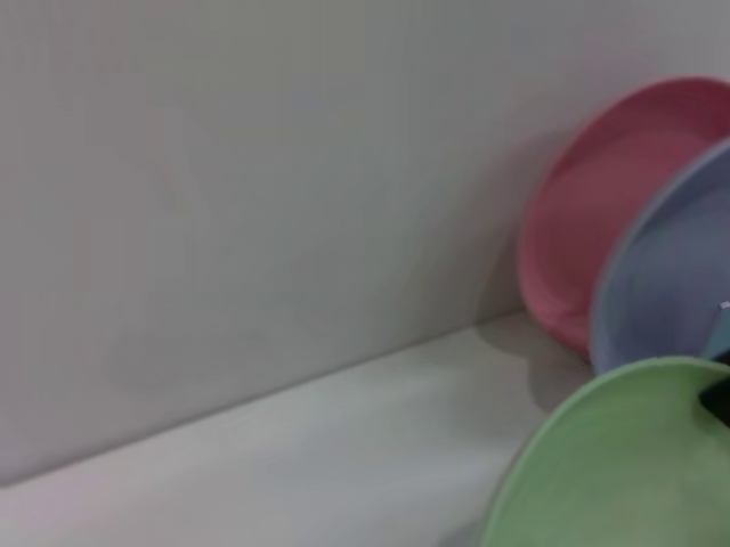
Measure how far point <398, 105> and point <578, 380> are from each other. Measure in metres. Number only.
0.240

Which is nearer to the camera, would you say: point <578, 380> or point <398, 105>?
point <398, 105>

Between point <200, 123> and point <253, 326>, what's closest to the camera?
point <200, 123>

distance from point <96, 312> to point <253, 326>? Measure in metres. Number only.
0.101

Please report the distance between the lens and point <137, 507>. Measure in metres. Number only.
0.443

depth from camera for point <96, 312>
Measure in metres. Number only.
0.403

